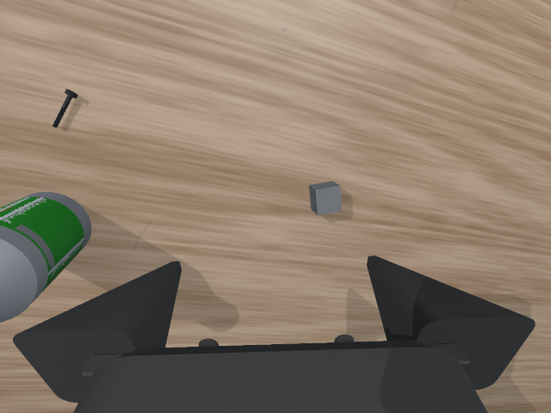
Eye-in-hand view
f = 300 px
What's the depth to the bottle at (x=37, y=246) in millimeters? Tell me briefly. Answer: Its depth is about 165 millimetres.
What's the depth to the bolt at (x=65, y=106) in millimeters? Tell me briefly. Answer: Its depth is about 201 millimetres.
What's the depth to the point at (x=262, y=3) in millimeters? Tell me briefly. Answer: Its depth is about 212 millimetres.
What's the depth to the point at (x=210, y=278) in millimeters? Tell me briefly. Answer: Its depth is about 267 millimetres.
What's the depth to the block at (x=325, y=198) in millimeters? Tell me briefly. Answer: Its depth is about 248 millimetres.
